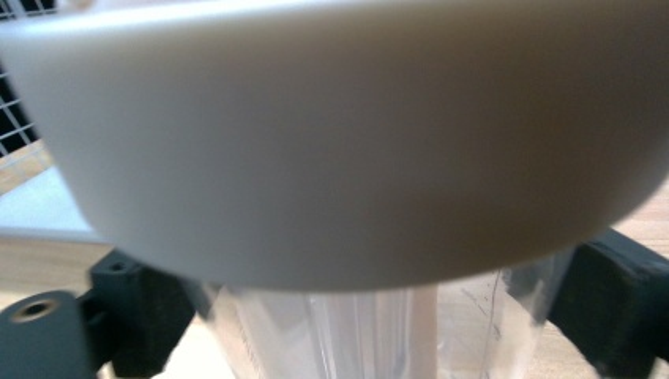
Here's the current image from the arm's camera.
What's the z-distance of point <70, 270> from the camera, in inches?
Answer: 10.0 in, roughly.
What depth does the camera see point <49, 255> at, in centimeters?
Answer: Somewhere near 27.4 cm.
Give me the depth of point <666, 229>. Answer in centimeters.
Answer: About 21.7 cm.
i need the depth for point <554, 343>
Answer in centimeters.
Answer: Somewhere near 16.6 cm.
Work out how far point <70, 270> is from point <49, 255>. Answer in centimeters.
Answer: Roughly 3.8 cm.
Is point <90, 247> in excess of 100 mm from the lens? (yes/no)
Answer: Yes.
